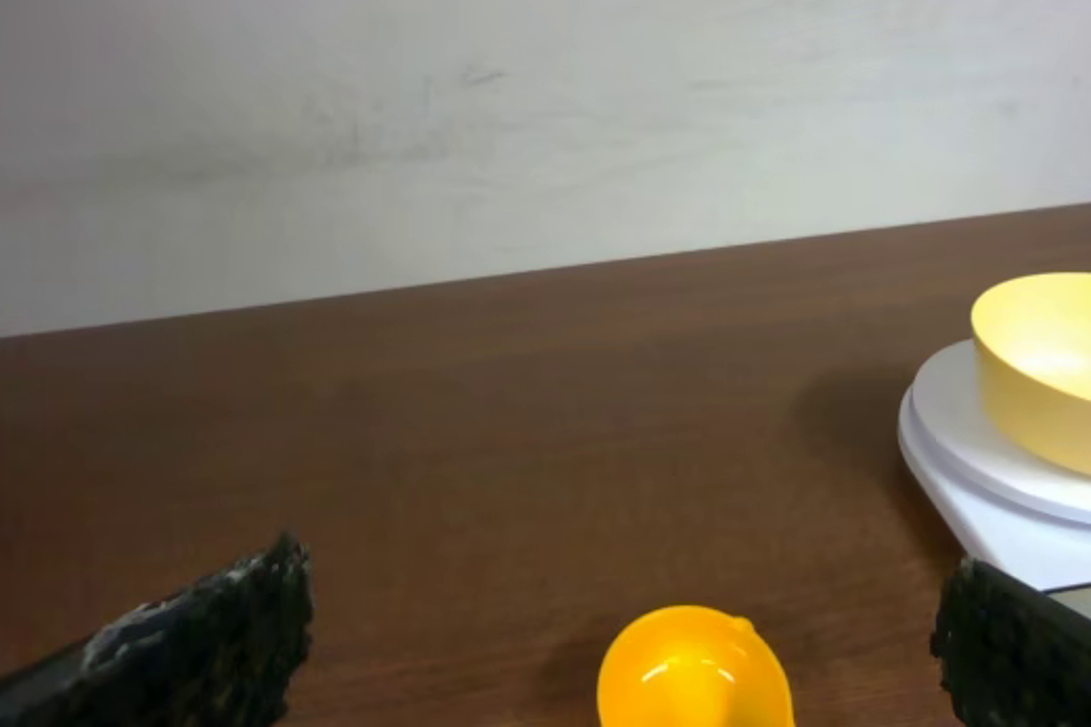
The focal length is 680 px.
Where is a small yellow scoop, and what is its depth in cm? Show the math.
Pixel: (692, 673)
Opposite edges: (602, 666), (780, 666)
Size in pixels = 780 - 602 = 178 px
True size: about 6.1 cm
Depth = focal length * true size / size in pixels = 680 * 6.1 / 178 = 23.3 cm
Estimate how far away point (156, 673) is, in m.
0.066
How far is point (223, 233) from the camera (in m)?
0.577
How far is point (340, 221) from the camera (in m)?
0.582
